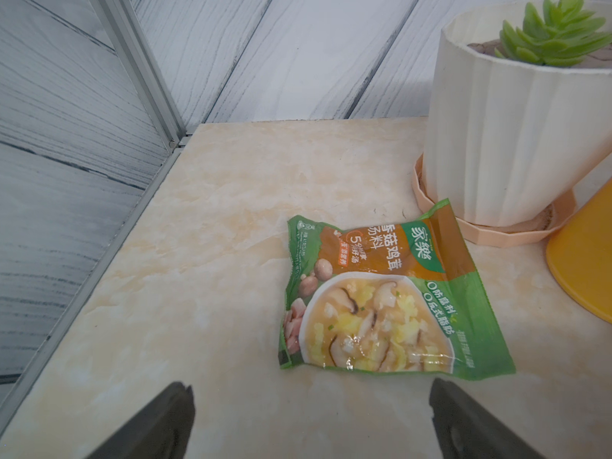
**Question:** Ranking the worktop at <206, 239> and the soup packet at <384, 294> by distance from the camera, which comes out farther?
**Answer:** The worktop.

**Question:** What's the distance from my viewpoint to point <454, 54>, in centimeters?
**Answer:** 17.1 cm.

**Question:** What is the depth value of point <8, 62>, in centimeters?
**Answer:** 23.1 cm.

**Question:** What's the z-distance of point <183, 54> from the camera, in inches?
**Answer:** 14.1 in.

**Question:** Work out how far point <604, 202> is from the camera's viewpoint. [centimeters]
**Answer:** 17.0 cm.

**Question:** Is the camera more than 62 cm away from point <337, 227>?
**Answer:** Nope.

